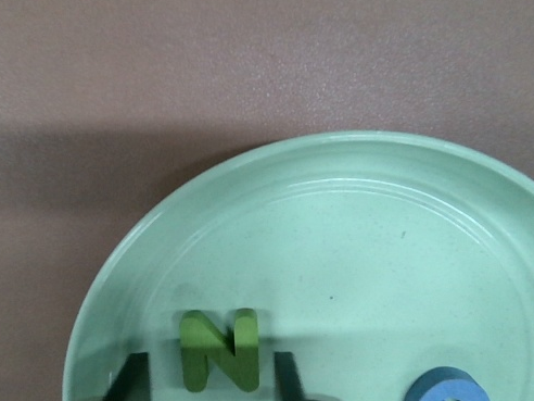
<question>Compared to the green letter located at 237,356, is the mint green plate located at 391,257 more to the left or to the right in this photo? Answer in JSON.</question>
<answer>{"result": "right"}</answer>
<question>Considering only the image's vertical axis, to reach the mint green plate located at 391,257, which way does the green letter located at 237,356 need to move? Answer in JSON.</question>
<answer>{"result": "up"}</answer>
